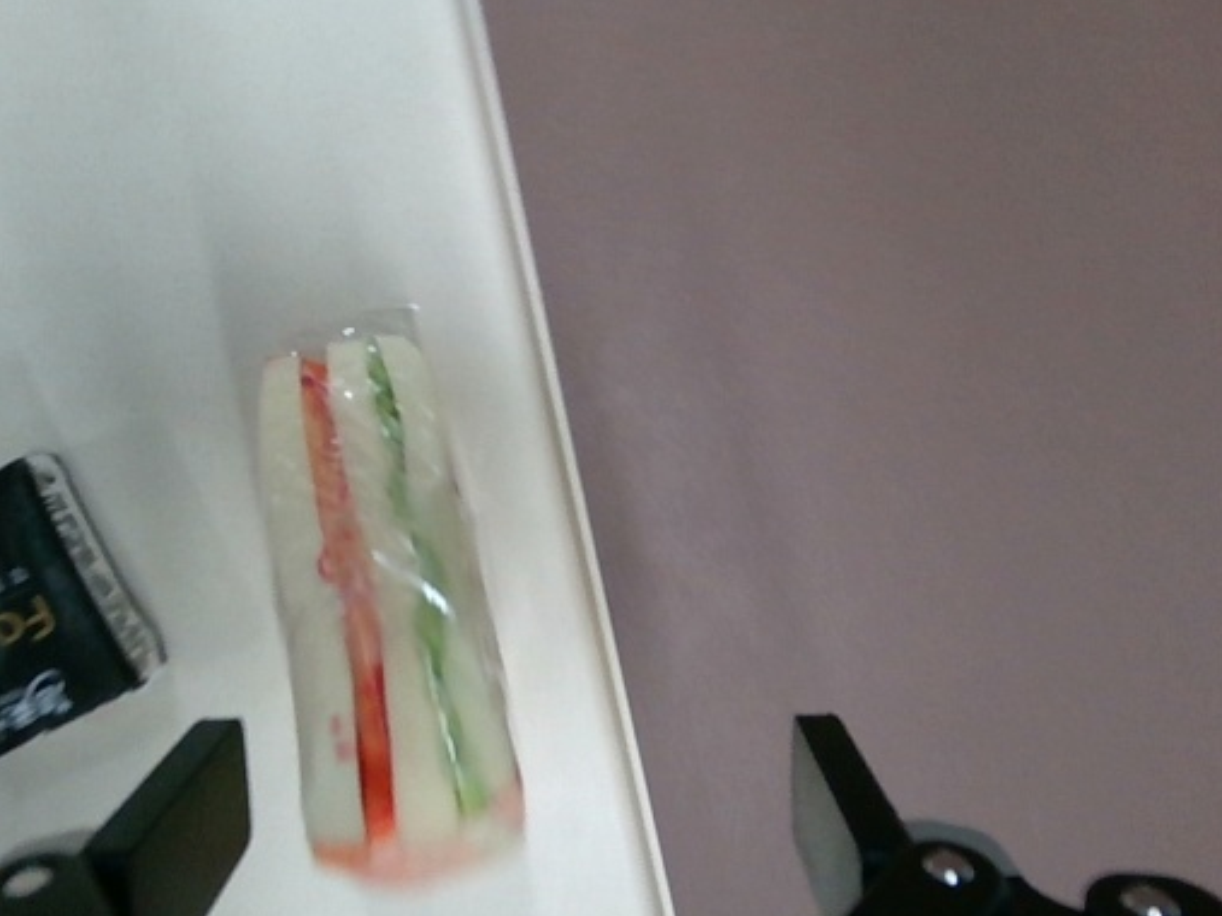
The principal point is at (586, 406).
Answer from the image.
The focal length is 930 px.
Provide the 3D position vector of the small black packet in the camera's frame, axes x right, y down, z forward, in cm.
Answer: [-15.9, 5.6, 25.1]
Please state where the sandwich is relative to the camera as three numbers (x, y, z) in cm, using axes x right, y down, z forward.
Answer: [-4.6, 4.6, 21.0]
